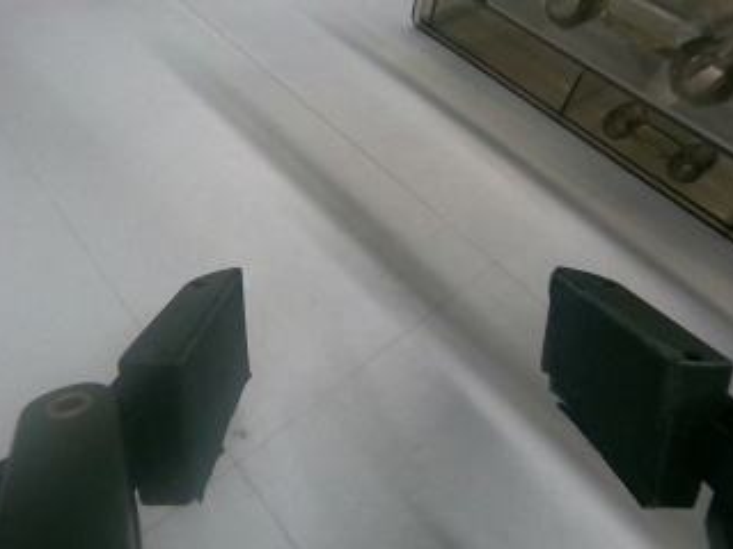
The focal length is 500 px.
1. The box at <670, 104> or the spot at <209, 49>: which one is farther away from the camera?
spot at <209, 49>
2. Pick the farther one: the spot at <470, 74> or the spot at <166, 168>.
spot at <470, 74>
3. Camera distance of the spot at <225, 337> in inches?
3.3
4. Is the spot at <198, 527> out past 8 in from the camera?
no
